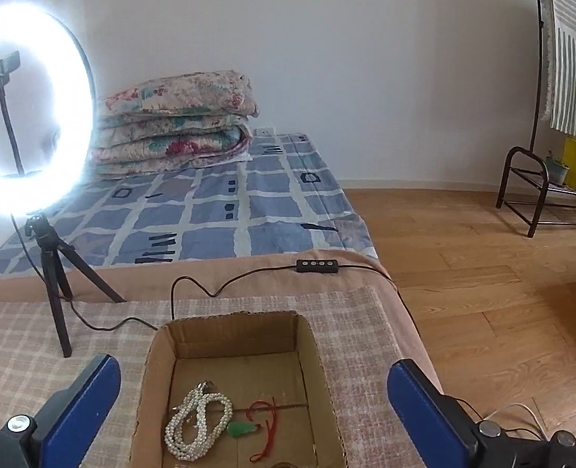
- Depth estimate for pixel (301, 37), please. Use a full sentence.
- Relative to the camera, pixel (301, 37) sits at a depth of 1300 mm.
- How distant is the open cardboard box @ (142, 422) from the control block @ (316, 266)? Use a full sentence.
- The real-world distance between the control block @ (316, 266) and the open cardboard box @ (142, 422) is approximately 363 mm.
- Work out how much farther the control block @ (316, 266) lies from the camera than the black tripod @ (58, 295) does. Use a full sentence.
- Behind the black tripod @ (58, 295), at a greater camera distance, sits the control block @ (316, 266), by 169 mm.
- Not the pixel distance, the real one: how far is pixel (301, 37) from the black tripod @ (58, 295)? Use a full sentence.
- A string stretched from pixel (301, 37) to the black tripod @ (58, 295) would measure 1422 mm.
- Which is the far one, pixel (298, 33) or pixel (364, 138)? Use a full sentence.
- Checking pixel (298, 33) against pixel (364, 138), the farther from the camera turns out to be pixel (364, 138).
